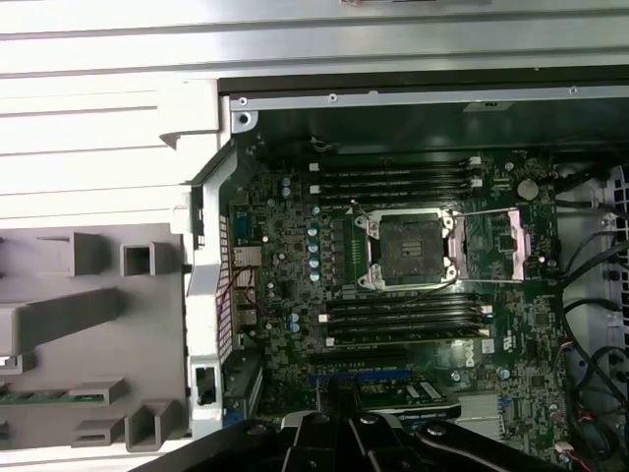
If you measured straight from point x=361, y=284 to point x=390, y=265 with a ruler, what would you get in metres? About 0.032 m.
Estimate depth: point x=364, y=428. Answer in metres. I'd estimate 0.115 m.
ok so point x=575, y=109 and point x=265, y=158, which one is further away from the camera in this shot I think point x=265, y=158.
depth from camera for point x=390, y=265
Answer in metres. Looks like 0.363 m.
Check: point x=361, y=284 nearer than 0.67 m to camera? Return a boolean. true
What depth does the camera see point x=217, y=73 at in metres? About 0.384 m from the camera.
